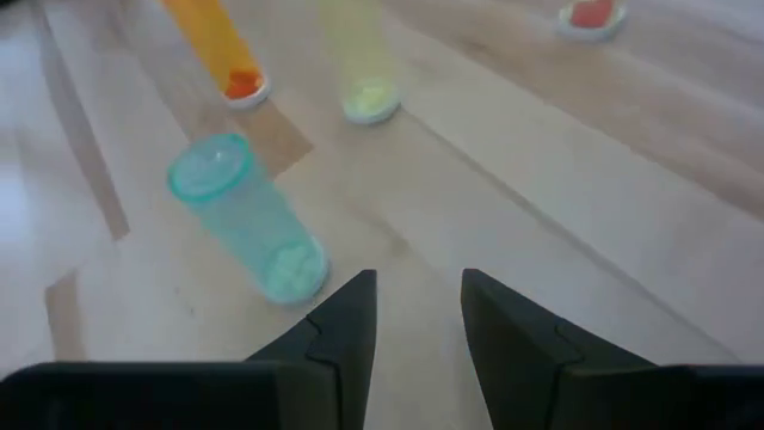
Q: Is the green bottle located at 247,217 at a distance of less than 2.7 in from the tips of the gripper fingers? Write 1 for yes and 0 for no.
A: 1
